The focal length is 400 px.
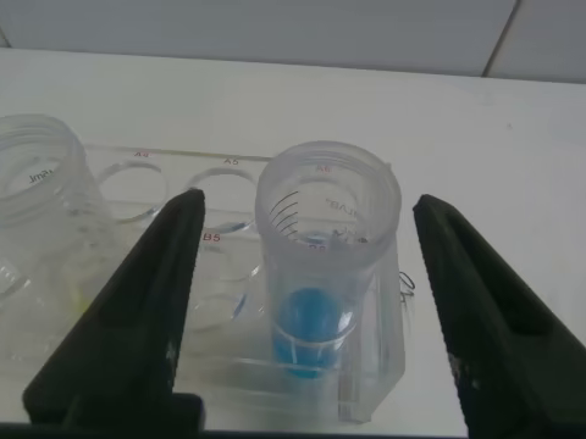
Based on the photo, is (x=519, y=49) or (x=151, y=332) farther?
(x=519, y=49)

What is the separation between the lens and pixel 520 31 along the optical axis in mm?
290

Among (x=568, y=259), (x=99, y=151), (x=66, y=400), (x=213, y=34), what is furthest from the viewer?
(x=213, y=34)

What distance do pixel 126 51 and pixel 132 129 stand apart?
0.097 metres

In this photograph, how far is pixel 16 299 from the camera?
184 millimetres

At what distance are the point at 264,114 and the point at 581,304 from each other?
0.720ft

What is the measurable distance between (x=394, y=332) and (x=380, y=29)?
22.2cm

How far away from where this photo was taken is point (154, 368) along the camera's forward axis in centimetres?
7.2

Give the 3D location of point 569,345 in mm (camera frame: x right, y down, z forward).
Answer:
(51, 24, 75)

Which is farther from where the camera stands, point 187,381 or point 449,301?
point 187,381

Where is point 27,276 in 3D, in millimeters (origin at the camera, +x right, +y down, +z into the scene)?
(-127, 27, 183)

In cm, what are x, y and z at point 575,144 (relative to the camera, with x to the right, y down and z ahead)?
(19.1, -5.1, 27.6)

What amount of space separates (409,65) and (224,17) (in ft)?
0.487

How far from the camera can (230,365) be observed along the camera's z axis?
0.177 meters

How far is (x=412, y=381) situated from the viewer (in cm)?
17.8

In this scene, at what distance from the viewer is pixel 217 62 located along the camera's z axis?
12.59 inches

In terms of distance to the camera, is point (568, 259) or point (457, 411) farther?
point (568, 259)

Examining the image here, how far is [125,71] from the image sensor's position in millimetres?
310

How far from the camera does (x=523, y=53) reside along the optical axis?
0.994 ft

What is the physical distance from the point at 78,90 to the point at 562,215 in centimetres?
34.0

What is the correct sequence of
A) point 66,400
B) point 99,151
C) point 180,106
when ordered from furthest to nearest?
point 180,106
point 99,151
point 66,400

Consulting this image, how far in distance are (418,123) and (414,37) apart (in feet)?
0.232

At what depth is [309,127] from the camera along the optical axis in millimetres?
278
